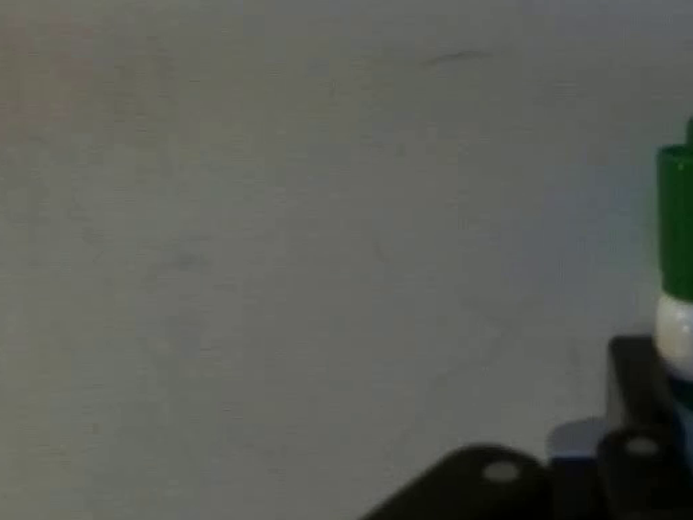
Depth-wise, point (262, 462) or point (555, 187): which comes first? Reply in plain English.
In the comparison between point (262, 462) and point (555, 187), the closer to the camera is point (555, 187).

Tell me the distance from the camera to point (519, 401). Reply in plain English.
The depth at point (519, 401) is 173 millimeters.

Determine whether point (551, 411) is located at a distance greater than 110 millimeters from the camera. (yes/no)
yes

Looking at this photo, what's the depth of point (465, 230)? Reply in plain English.
The image puts point (465, 230) at a depth of 167 millimeters.

How far back from the lens is point (552, 251)? Reply in plain English.
Point (552, 251) appears at a camera distance of 165 millimeters.

Point (551, 411) is how far from point (519, 401)? Reply in plain English.
A string stretched from point (519, 401) to point (551, 411) would measure 6 millimeters.

From where this photo was taken, how far away is point (312, 39)? Reply in plain English.
Seen from the camera, point (312, 39) lies at a depth of 165 millimeters.

